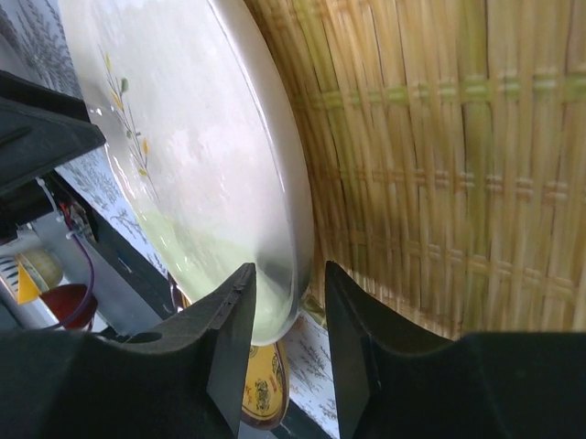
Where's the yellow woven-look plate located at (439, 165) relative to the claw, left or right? That's right.
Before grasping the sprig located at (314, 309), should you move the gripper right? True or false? True
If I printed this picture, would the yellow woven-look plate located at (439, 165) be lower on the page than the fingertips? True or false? False.
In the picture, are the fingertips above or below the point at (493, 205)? The fingertips appear below the point at (493, 205) in the picture.
